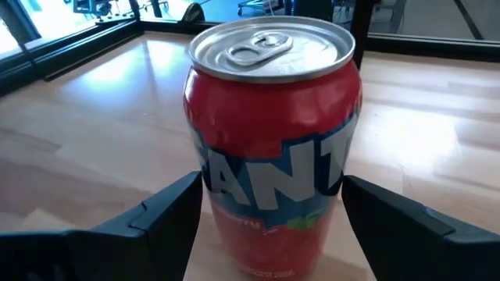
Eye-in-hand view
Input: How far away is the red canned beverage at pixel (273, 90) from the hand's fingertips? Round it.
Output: The red canned beverage at pixel (273, 90) is 0.05 m away.
